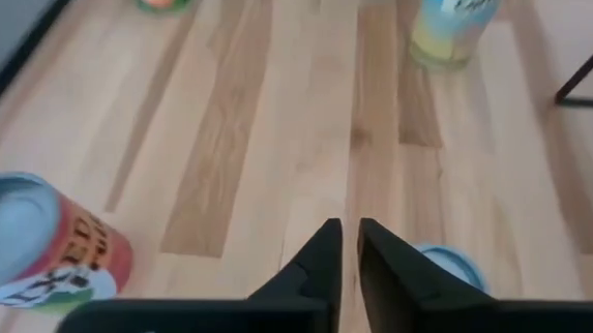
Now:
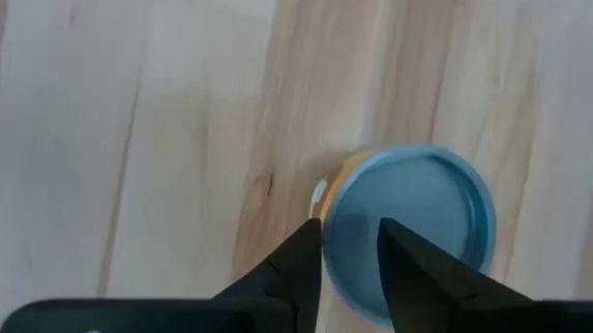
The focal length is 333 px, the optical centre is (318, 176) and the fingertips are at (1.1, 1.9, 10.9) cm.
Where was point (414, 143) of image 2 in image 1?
[434, 242]
